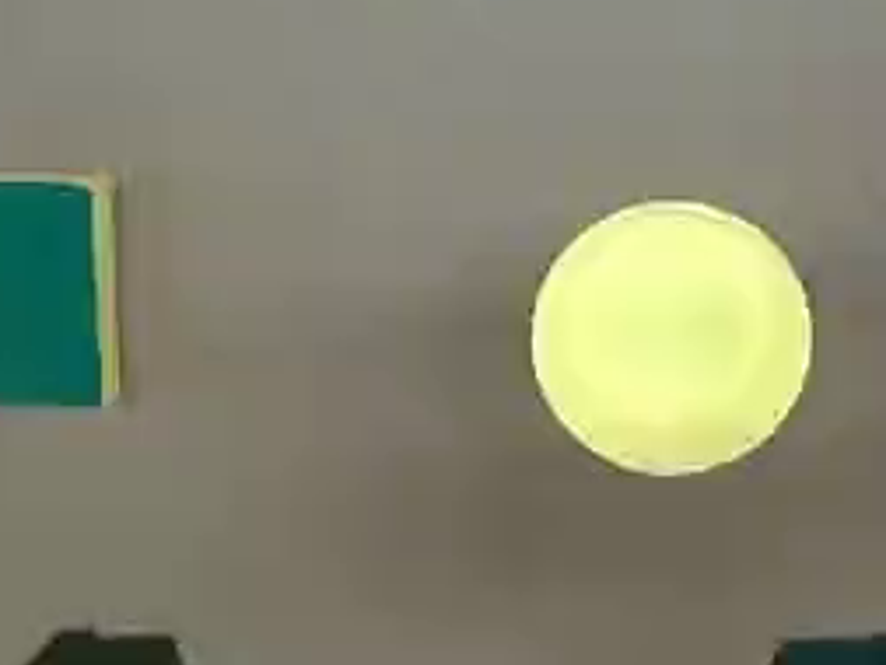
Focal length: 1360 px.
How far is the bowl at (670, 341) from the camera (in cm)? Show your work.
Real span ≈ 12.2 cm
Edges: (530, 339), (814, 339)
Span in pixels = 814 − 530 = 284 px
Distance = focal length × real span / span in pixels = 1360 × 12.2 / 284 = 58.4 cm
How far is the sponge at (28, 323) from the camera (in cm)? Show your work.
Real span ≈ 10.7 cm
Edges: (25, 175), (31, 406)
Span in pixels = √((31 − 25)² + (406 − 175)²) = 231 px
Distance = focal length × real span / span in pixels = 1360 × 10.7 / 231 = 63.0 cm
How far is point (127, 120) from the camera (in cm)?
60.6
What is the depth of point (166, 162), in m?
0.609
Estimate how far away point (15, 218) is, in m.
0.608
